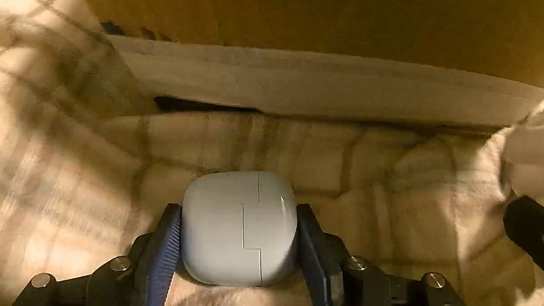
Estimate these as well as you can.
Determine whether the case seen at (x=240, y=229) is wider than 21 millimetres.
yes

How far away from the viewer does the case seen at (x=240, y=229) sit?
about 103 millimetres

